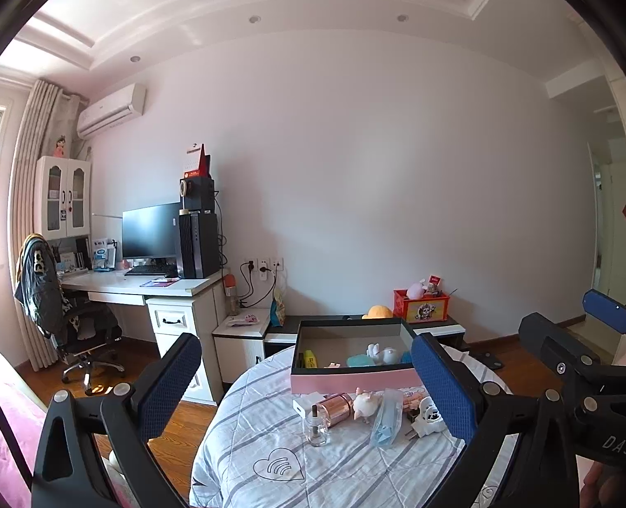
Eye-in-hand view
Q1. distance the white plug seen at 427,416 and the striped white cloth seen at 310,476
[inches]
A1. 8 inches

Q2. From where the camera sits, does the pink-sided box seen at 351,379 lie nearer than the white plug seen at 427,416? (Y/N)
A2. N

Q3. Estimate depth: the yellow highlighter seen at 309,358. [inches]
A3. 21 inches

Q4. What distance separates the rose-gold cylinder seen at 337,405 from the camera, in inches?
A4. 14 inches

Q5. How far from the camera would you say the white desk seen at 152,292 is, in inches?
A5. 44 inches

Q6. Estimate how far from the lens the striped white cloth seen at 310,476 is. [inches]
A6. 9 inches

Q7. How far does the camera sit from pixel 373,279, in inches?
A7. 64 inches

